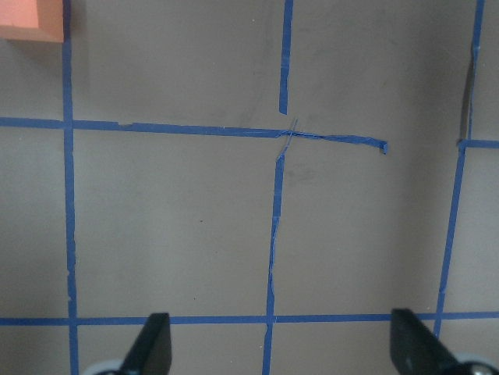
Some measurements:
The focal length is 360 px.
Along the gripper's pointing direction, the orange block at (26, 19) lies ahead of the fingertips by 20cm.
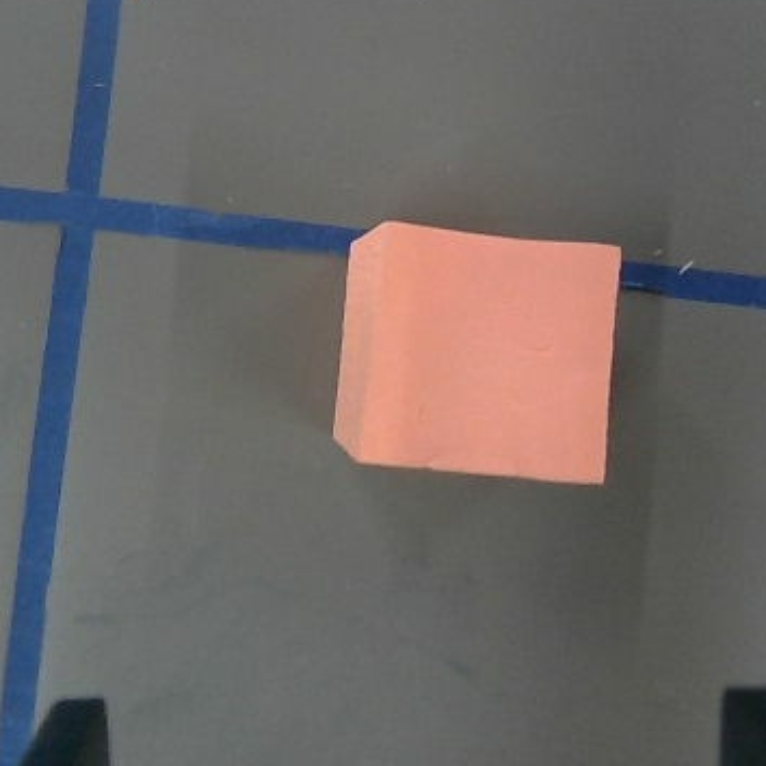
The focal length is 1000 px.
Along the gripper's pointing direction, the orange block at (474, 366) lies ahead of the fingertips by 9cm.
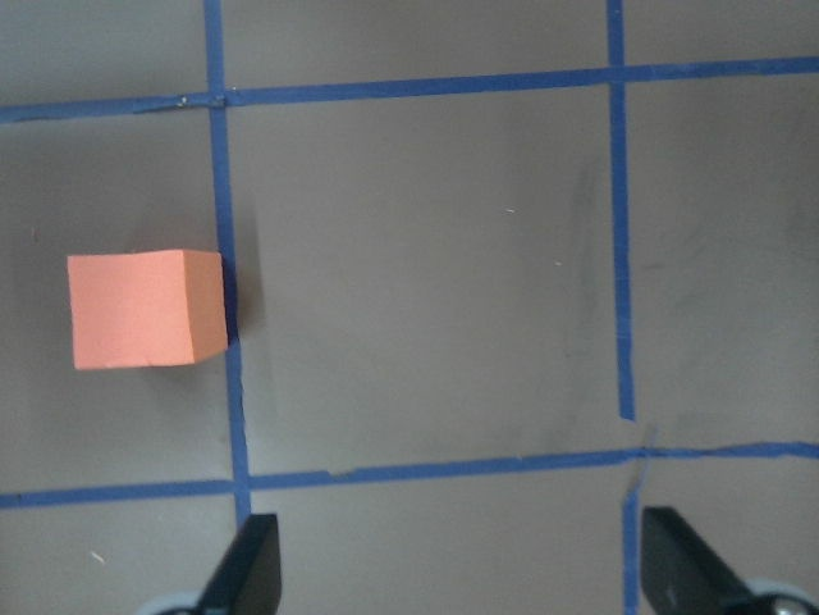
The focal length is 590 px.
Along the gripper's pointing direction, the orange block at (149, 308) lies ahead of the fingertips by 15cm.
